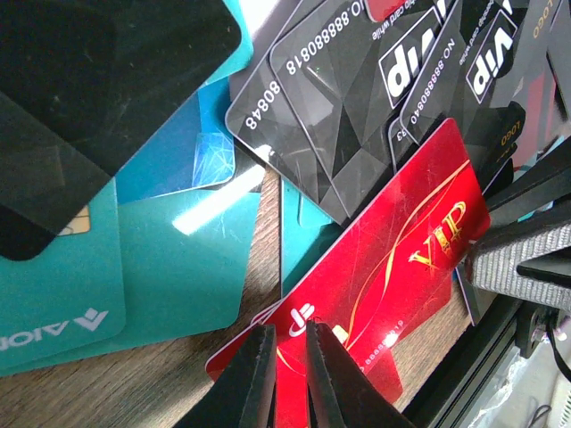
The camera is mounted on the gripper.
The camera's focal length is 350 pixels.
**What's the depth of pixel column 381, row 189 in this frame? Answer in a sentence.**
The camera sees pixel column 381, row 189 at a depth of 4.1 in.

**What's the distance to pixel column 257, row 306 from the camera position? Answer in a sentence.**
Pixel column 257, row 306 lies at roughly 3.7 in from the camera.

**Distance of pixel column 260, row 199 from the lens? Answer in a sentence.**
In this image, the depth of pixel column 260, row 199 is roughly 3.3 in.

